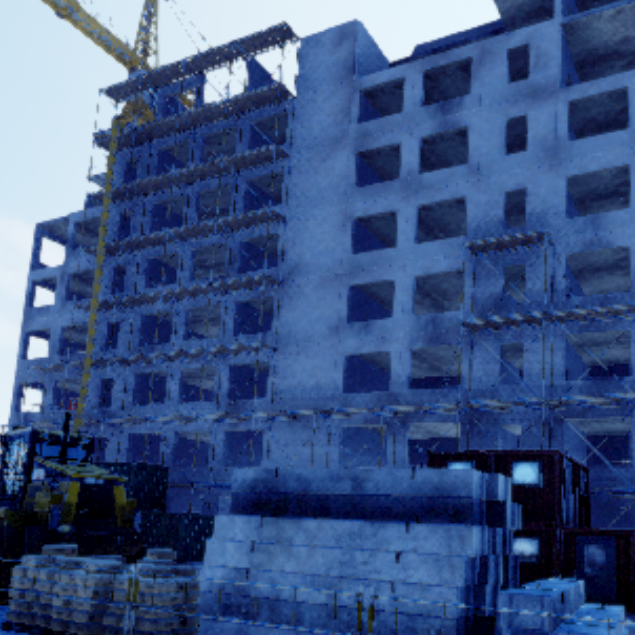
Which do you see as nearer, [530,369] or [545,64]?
[530,369]

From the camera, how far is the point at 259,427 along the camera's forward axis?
39.0m

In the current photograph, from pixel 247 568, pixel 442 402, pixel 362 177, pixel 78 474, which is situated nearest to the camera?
pixel 247 568

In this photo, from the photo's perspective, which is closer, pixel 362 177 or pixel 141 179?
pixel 362 177

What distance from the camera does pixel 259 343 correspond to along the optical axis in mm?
38560

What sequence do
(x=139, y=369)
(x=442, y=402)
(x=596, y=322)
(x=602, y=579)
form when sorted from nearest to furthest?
(x=602, y=579) → (x=596, y=322) → (x=442, y=402) → (x=139, y=369)

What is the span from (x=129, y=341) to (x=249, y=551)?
39.0 m

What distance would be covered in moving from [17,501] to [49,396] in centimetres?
3531

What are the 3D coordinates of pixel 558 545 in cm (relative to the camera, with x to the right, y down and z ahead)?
(801, 759, 2087)

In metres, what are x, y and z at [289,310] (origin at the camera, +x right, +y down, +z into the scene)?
(-1.58, -0.17, 40.41)

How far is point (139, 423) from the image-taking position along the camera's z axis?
44.0 m

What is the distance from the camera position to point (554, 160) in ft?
112

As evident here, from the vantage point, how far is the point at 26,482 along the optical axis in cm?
1644

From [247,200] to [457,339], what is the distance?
18007 millimetres

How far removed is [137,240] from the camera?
47.2m

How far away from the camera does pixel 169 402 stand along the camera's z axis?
43.4 m

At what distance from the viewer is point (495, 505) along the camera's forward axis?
8934 millimetres

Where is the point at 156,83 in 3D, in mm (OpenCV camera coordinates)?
(-10956, -15723, 51842)

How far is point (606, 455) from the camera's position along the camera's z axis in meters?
35.6

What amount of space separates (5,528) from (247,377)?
29019 millimetres

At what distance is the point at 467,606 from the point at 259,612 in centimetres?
323

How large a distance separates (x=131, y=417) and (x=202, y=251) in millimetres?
12347

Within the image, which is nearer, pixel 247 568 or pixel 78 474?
pixel 247 568
